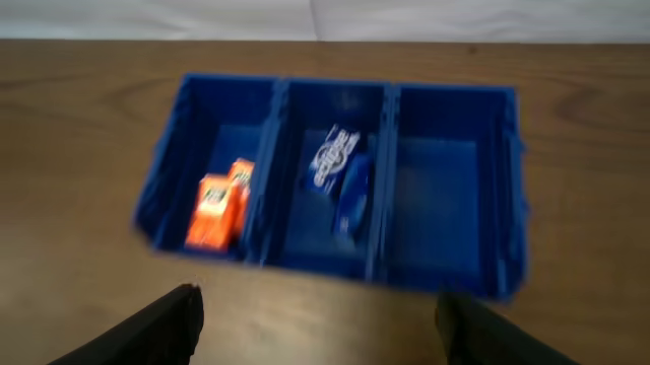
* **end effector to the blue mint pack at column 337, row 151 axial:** 23.0 centimeters
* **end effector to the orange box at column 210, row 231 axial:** 16.3 centimeters
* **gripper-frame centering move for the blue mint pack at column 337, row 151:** 0.9 centimeters to the right and 5.1 centimeters down
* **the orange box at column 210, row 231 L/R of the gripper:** Left
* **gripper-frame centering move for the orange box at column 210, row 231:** 10.2 centimeters to the left and 10.0 centimeters down
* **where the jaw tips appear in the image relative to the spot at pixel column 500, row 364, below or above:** Above
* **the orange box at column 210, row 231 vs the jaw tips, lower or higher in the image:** Higher
